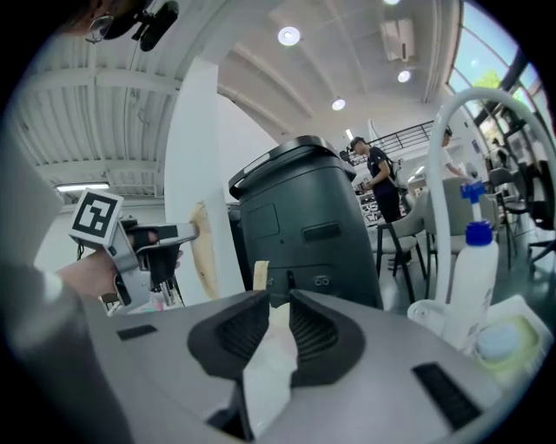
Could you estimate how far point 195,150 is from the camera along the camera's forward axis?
495mm

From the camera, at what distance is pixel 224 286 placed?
0.476m

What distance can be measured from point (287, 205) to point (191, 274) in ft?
1.395

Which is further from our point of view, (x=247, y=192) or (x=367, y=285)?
(x=247, y=192)

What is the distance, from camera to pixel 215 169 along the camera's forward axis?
56.3 centimetres

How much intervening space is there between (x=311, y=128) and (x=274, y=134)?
1.662m

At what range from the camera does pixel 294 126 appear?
521.4 centimetres

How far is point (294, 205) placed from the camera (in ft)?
1.480

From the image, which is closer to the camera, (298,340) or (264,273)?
(298,340)

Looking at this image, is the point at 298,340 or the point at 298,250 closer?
the point at 298,340

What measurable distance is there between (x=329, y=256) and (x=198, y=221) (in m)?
0.372

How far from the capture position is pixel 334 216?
39.5cm

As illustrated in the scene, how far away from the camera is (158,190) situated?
2.333m

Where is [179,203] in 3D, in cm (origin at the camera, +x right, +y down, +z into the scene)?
(-37.3, -7.4, 41.7)

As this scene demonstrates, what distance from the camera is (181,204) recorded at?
421 mm

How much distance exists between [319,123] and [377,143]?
248.7 cm

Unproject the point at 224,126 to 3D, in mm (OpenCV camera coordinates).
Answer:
(-860, -1524, 1691)
